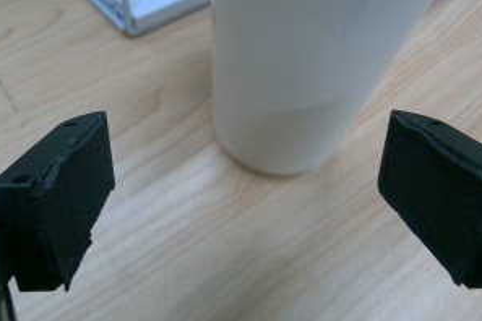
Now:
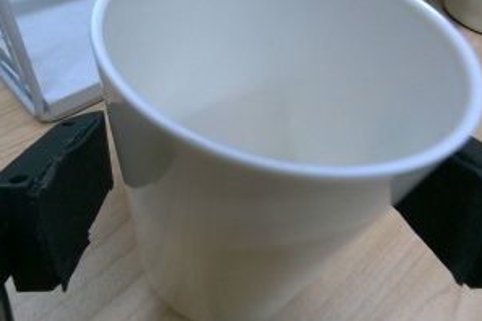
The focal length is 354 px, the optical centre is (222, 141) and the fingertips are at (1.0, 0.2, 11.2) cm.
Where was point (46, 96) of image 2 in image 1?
[134, 13]
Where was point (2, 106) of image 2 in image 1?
[97, 24]
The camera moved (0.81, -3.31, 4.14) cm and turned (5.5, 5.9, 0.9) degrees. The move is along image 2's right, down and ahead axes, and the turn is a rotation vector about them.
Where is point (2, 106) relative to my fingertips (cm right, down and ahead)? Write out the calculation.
Same point in image 1: (97, 24)
Lens distortion: small
With the camera's turn undone = (97, 24) rotated by (-5.5, -5.9, -0.9) degrees = (57, 59)
Parallax in x = 57 − 2 = 55 px
Pixels from centre = 57 − 222 = -165 px
Depth = (focal length × move right − pixels from centre × move ahead) / parallax = (354 × 0.81 − (-165) × 4.14) / 55 = (286.74 − (-683.1)) / 55 = 969.84 / 55 = 17.6 cm
Right of the camera ≈ -11.1 cm
Down from the camera ≈ -1.8 cm
Offset = (right, down, depth) − fingertips = (-11.1, -1.8, 17.6) − (1.0, 0.2, 11.2) = (-12.1, -2.0, 6.4) cm
Would closing now pinch that exact spot? no
